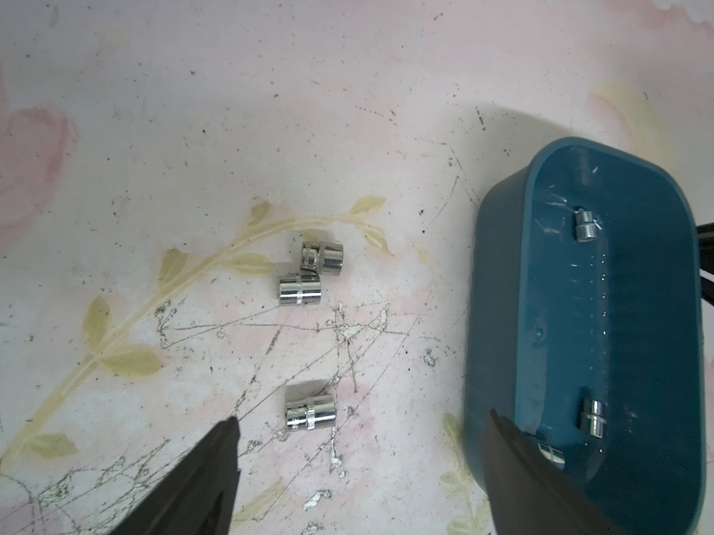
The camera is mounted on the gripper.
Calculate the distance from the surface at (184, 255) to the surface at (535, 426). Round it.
They're about 28 centimeters apart.

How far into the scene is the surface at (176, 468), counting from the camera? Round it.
8 centimeters from the camera.

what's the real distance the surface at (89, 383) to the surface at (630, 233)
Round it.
Straight line: 40 centimeters.

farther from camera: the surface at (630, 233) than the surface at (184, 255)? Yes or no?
Yes

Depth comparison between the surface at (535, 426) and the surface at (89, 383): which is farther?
It's the surface at (535, 426).

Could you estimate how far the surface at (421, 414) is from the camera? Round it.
The depth is 24 centimeters.

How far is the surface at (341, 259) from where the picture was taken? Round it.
It's 21 centimeters away.

